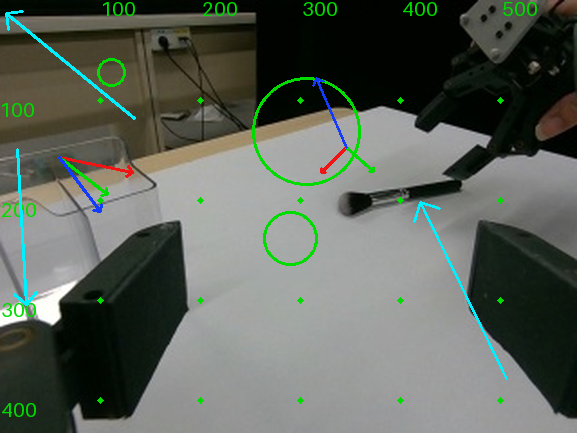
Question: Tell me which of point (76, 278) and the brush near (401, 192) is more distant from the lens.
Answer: the brush near (401, 192)

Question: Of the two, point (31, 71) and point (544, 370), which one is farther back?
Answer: point (31, 71)

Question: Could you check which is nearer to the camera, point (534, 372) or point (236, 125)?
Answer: point (534, 372)

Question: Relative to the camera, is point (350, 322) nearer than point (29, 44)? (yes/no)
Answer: yes

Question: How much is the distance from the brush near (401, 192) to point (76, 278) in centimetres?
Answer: 30.4 centimeters

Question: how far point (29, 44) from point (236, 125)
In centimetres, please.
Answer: 89.4 centimeters

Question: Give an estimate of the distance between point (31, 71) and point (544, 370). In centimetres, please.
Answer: 155.1 centimeters

